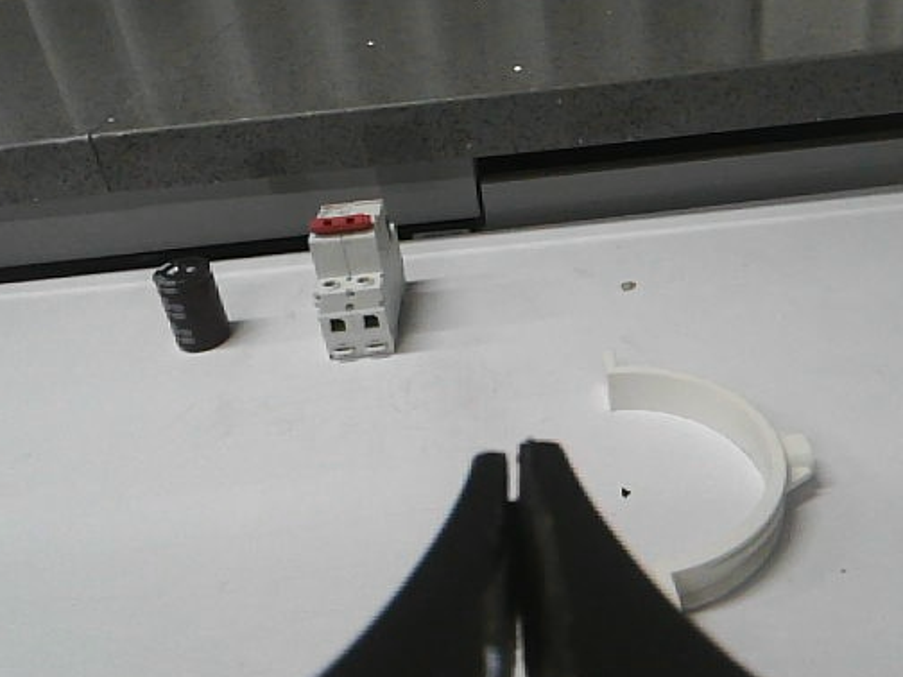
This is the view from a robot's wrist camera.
The distance between the lens and the black cylinder near (183,282) is 476mm.
End to end, the black cylinder near (183,282) spans about 53mm.
